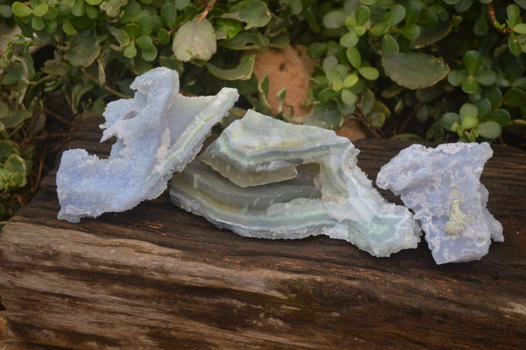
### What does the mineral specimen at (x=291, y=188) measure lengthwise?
137 mm

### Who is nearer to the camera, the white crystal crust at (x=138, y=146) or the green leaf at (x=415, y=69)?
The white crystal crust

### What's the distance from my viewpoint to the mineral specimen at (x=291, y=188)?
549 mm

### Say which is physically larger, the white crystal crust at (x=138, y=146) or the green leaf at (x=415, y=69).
The white crystal crust

